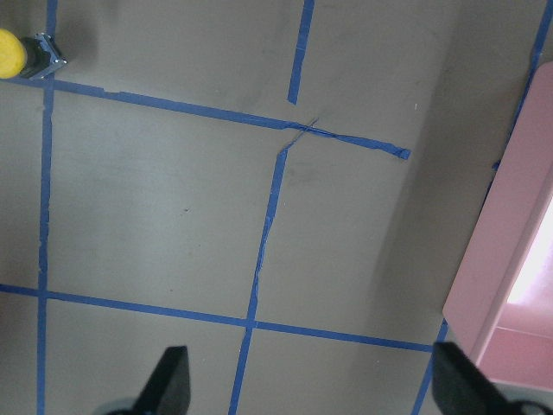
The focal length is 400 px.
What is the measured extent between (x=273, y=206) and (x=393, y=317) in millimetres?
201

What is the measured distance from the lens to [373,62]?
15.92 inches

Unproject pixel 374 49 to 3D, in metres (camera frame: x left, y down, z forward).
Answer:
(-0.097, -0.159, 0.401)

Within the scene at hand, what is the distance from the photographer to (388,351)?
495mm

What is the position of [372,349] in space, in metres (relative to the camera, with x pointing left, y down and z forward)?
(-0.117, 0.173, 0.493)

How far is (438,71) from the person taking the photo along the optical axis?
16.08 inches

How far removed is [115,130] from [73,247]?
0.142 metres

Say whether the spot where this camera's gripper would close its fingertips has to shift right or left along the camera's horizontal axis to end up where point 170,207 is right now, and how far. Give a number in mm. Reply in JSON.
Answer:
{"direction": "left", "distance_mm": 129}

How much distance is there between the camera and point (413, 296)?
47.6 centimetres

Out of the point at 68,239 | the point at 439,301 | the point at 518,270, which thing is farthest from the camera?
the point at 439,301

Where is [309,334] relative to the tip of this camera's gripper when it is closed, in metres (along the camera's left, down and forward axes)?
(-0.027, 0.093, 0.324)

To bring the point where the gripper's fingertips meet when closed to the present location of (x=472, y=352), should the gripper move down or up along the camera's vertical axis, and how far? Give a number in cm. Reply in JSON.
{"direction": "down", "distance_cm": 8.4}

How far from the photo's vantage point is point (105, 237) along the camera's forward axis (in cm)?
44.4

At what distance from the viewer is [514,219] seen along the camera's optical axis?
38.3 cm

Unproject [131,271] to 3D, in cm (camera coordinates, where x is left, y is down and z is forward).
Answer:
(16.6, 7.0, 45.6)

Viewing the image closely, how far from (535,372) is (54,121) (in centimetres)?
56.7

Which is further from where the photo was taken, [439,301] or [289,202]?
[439,301]

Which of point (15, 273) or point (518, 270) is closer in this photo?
point (518, 270)

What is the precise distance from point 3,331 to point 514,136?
0.615 m

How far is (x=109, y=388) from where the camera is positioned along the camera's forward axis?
496mm

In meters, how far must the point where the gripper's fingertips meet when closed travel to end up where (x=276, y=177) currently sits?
0.287

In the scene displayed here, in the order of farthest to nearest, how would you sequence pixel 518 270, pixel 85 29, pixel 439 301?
1. pixel 439 301
2. pixel 85 29
3. pixel 518 270

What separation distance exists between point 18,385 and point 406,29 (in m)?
0.604

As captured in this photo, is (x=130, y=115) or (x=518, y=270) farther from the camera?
(x=130, y=115)

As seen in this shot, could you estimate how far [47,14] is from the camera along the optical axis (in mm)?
383

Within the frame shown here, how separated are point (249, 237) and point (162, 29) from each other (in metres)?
0.229

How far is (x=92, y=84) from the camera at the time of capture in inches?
15.80
